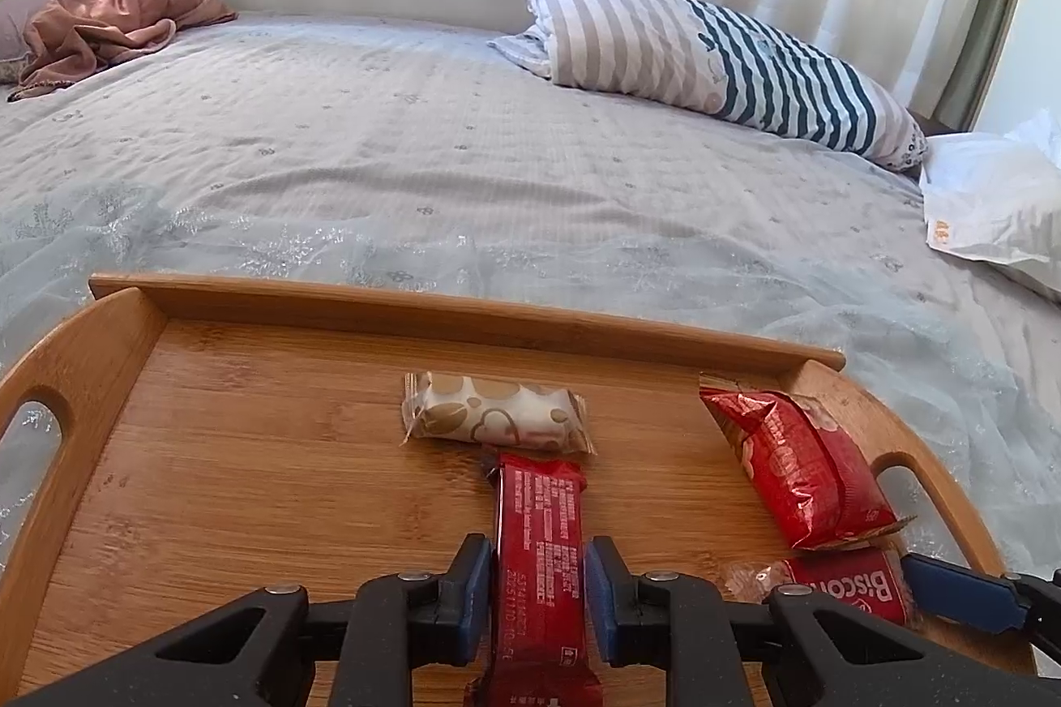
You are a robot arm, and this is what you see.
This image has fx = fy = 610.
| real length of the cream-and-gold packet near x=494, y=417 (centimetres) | 6.5 |
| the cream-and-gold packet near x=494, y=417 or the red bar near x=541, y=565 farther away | cream-and-gold packet |
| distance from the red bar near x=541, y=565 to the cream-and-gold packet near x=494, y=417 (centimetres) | 6.1 |
